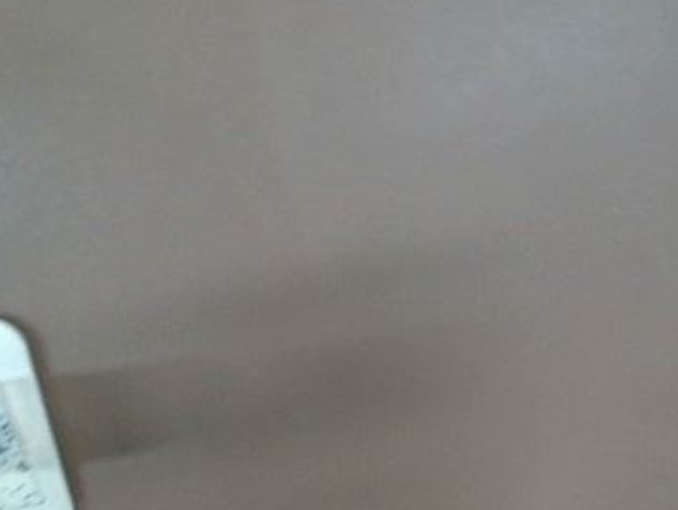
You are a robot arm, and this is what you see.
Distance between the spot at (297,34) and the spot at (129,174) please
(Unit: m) roughly 0.187 m
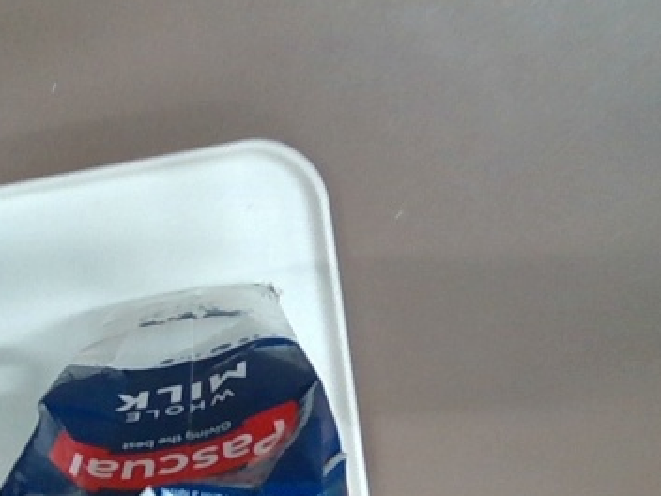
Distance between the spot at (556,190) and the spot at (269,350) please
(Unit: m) roughly 0.209 m
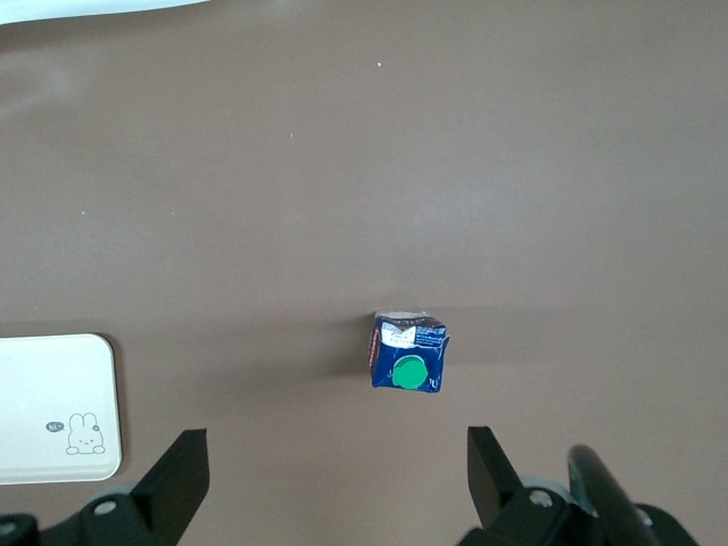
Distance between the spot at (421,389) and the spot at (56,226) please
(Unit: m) roughly 0.580 m
